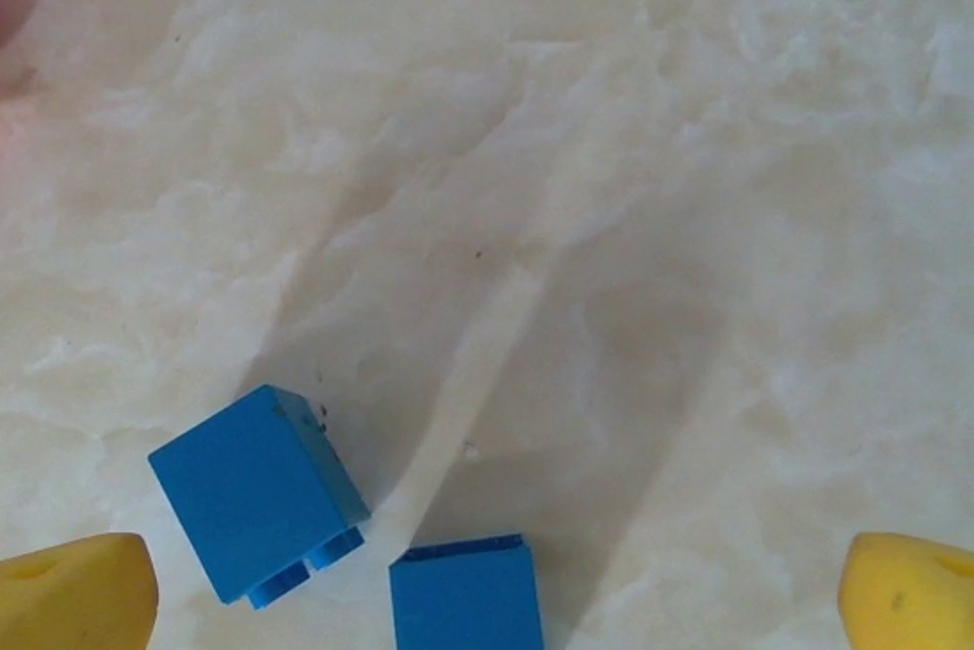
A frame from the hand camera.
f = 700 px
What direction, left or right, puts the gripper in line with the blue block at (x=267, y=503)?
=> left
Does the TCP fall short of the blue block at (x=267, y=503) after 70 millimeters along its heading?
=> no
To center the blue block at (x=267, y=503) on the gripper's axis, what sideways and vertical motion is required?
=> 51 millimeters left and 36 millimeters down
